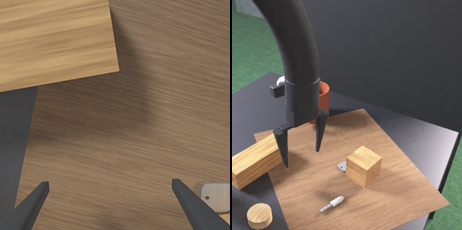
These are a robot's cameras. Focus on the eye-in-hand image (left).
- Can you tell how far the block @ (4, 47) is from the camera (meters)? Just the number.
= 0.129
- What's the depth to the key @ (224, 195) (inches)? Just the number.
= 7.8
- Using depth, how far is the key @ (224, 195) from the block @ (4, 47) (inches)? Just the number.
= 8.3
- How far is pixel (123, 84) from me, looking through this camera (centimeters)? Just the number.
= 18.2
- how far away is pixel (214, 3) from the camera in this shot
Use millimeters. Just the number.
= 171
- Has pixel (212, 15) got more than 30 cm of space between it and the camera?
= no
